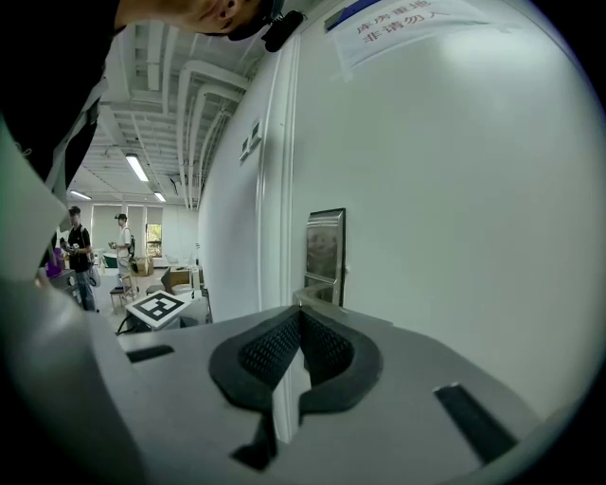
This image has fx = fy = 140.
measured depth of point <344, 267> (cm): 19
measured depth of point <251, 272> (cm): 46
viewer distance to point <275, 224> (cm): 31
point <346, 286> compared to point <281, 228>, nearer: point <346, 286>
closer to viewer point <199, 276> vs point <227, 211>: point <227, 211>
